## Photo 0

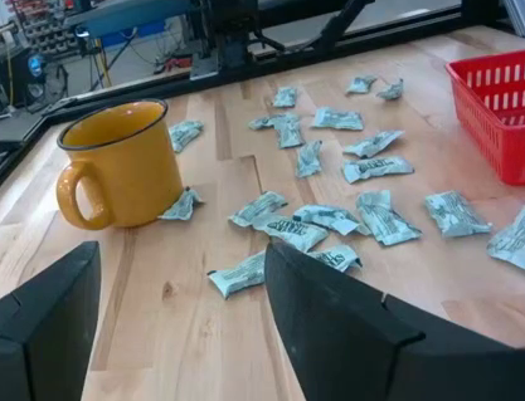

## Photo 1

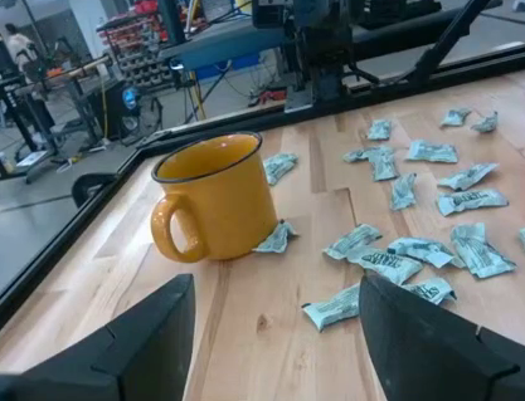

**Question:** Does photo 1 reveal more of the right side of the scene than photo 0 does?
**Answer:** no

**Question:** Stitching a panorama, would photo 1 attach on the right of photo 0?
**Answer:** no

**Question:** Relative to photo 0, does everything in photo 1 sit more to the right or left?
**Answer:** right

